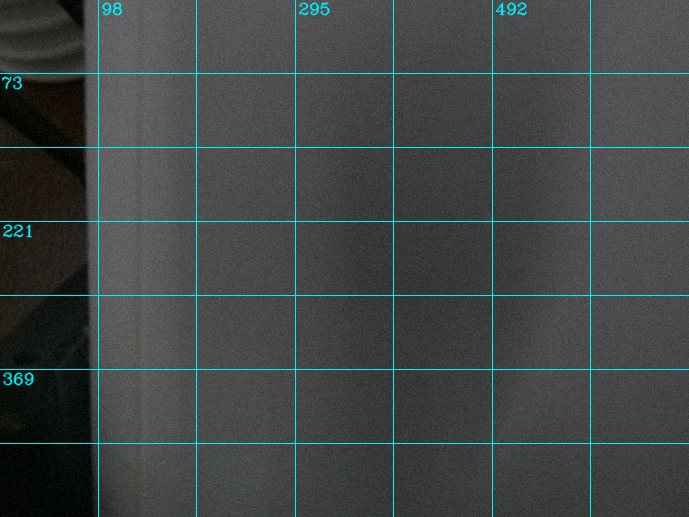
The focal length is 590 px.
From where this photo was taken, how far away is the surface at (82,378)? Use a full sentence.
The surface at (82,378) is at a depth of 6.8 centimetres.
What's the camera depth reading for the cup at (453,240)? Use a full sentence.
The cup at (453,240) appears at a camera distance of 5.6 centimetres.
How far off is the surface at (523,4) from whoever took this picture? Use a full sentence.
Seen from the camera, the surface at (523,4) lies at a depth of 5.3 centimetres.
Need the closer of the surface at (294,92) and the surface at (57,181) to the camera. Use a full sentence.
Depth-wise, of the surface at (294,92) and the surface at (57,181), the nearer is the surface at (294,92).
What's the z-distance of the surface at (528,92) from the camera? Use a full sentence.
Looking through the camera, the surface at (528,92) is about 5.4 centimetres away.
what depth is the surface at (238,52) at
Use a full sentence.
The camera is separated from the surface at (238,52) by 5.2 centimetres.
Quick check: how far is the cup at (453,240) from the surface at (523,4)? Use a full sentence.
The distance from the cup at (453,240) to the surface at (523,4) is 2.2 centimetres.
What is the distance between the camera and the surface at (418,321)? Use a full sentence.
The scene depth at the surface at (418,321) is 5.7 centimetres.
